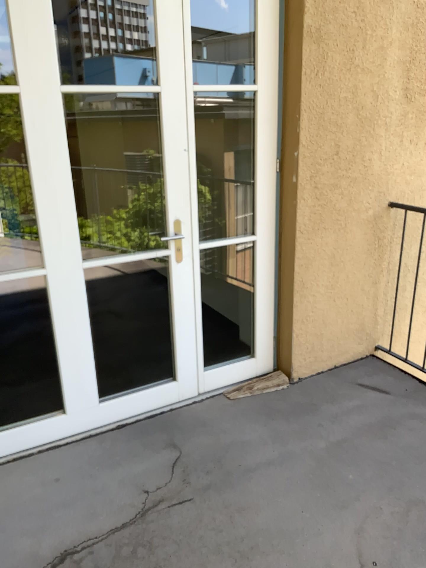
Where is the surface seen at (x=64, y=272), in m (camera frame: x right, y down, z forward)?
(-0.69, -0.02, 2.23)

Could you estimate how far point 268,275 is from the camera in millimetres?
2795

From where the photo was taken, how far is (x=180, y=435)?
2465 millimetres

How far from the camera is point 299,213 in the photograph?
8.63 ft

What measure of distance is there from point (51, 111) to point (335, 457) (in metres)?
2.03

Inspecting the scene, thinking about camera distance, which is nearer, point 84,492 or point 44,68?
point 44,68

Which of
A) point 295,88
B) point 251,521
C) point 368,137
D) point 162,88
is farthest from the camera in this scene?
point 368,137

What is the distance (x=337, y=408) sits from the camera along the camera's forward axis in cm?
263

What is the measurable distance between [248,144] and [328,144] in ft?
1.42

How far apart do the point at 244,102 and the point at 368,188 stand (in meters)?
0.92

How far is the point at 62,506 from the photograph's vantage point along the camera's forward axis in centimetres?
204

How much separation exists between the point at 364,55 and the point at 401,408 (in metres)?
1.92

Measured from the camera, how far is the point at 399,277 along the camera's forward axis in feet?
10.2

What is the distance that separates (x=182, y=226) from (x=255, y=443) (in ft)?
3.82

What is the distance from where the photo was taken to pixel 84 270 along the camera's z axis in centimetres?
233

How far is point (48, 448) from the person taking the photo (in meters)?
2.41

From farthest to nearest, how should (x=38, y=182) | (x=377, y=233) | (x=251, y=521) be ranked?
(x=377, y=233) > (x=38, y=182) > (x=251, y=521)

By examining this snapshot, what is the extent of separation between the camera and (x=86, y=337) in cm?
238

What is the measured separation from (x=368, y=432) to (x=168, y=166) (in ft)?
5.53

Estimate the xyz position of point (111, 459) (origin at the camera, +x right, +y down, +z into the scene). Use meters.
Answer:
(-0.49, 0.88, 2.31)

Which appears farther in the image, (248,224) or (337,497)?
(248,224)

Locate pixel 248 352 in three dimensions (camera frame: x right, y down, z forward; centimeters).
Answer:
(23, 47, 299)
